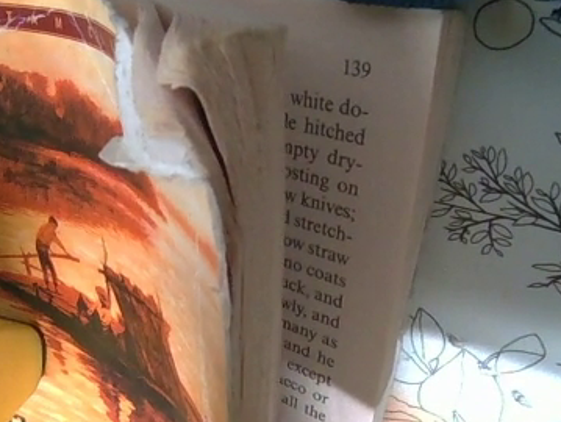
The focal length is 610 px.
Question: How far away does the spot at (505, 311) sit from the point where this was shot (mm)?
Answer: Approx. 109 millimeters.

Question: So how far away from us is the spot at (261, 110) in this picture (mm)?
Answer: Approx. 86 millimeters.

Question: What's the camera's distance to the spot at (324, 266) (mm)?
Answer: Approx. 110 millimeters.

